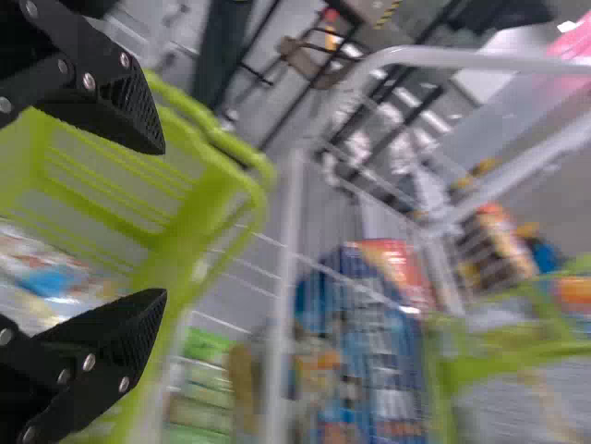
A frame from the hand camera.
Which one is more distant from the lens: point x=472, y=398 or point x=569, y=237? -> Point x=569, y=237
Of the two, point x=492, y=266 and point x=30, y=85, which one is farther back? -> Point x=492, y=266
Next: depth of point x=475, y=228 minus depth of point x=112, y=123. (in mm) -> 1161 millimetres
